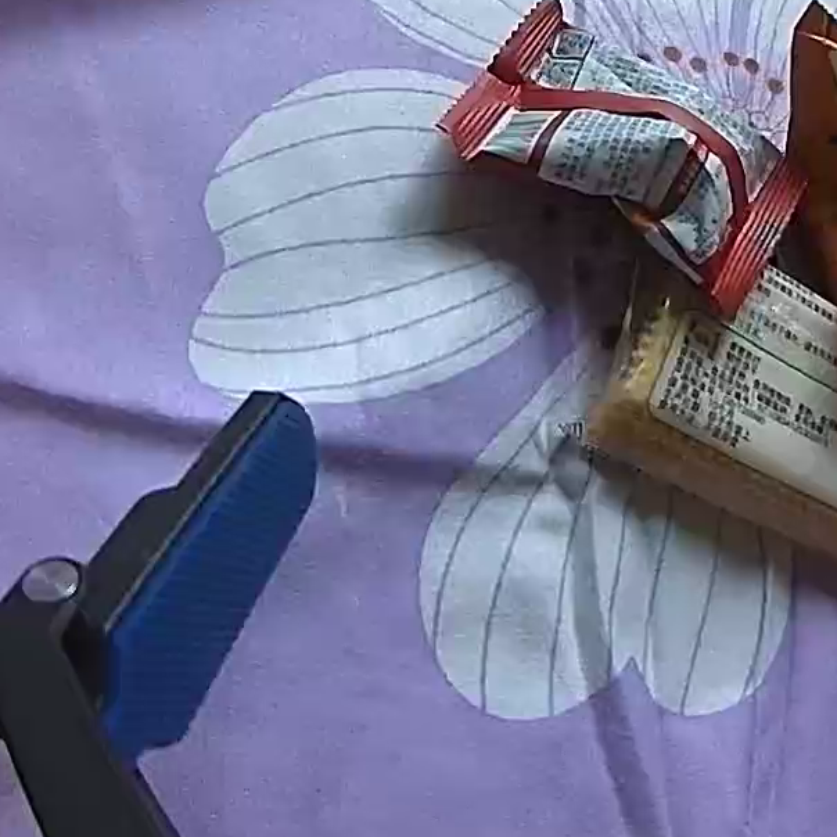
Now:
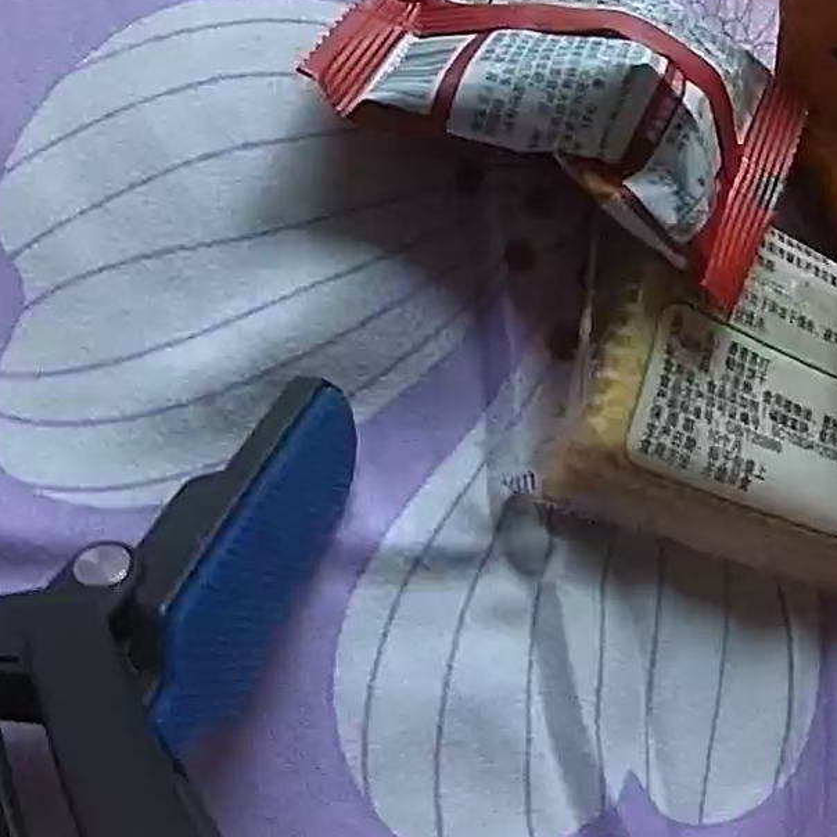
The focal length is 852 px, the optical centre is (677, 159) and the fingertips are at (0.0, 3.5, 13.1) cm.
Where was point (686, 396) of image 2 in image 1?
[695, 374]
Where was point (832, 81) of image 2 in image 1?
[828, 160]
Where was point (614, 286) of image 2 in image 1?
[649, 295]
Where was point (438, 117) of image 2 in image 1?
[532, 165]
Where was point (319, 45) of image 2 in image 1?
[449, 110]
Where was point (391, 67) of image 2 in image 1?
[500, 129]
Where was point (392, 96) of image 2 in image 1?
[501, 149]
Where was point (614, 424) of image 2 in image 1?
[641, 387]
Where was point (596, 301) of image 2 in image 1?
[636, 305]
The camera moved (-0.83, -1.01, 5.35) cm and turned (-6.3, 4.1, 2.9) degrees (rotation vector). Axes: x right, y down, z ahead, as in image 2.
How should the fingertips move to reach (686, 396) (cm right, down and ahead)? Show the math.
In image 1: (695, 374)
Lens distortion: small
Without the rotation = (695, 374) rotated by (6.3, -4.1, -2.9) degrees = (643, 277)
Parallax in y = 277 - 396 = -119 px
Pixels from centre = 277 - 159 = 118 px
Depth = (focal length * move down - pixels from centre * move ahead) / parallax = (852 * (-1.01) - 118 * 5.35) / (-119) = (-860.52 - 631.3) / (-119) = -1491.82 / (-119) = 12.5 cm
Right of the camera = (x - centre x) * depth / focal length = (686 - 677) * 12.5 / 852 = 0.1 cm
Down from the camera = (y - centre y) * depth / focal length = (396 - 159) * 12.5 / 852 = 3.5 cm
Offset = (right, down, depth) - fingertips = (0.1, 3.5, 12.5) - (0.0, 3.5, 13.1) = (0.1, 0.0, -0.6) cm
Between the fingers? yes
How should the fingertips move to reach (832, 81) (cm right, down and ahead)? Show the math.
In image 1: (828, 160)
Lens distortion: small
Without the rotation = (828, 160) rotated by (6.3, -4.1, -2.9) degrees = (764, 60)
Parallax in x = 764 - 832 = -68 px
Pixels from centre = 764 - 677 = 87 px
Depth = (focal length * move right - pixels from centre * move ahead) / parallax = (852 * (-0.83) - 87 * 5.35) / (-68) = (-707.16 - 465.45) / (-68) = -1172.61 / (-68) = 17.2 cm
Right of the camera = (x - centre x) * depth / focal length = (832 - 677) * 17.2 / 852 = 3.1 cm
Down from the camera = (y - centre y) * depth / focal length = (81 - 159) * 17.2 / 852 = -1.6 cm
Offset = (right, down, depth) - fingertips = (3.1, -1.6, 17.2) - (0.0, 3.5, 13.1) = (3.1, -5.1, 4.1) cm
Between the fingers? no
